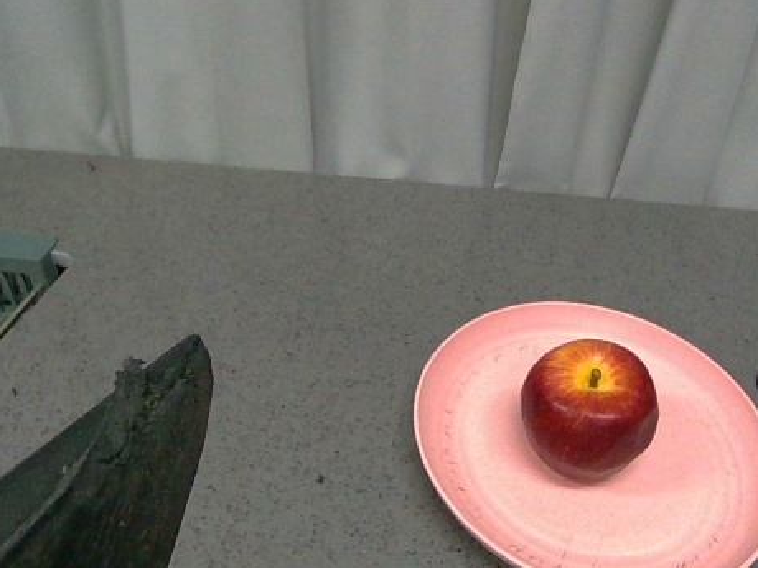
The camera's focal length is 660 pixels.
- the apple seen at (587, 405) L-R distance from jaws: 8.6 centimetres right
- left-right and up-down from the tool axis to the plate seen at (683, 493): 15.3 centimetres right; 27.0 centimetres down
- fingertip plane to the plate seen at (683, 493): 18.9 centimetres
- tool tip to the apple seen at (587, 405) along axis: 19.4 centimetres
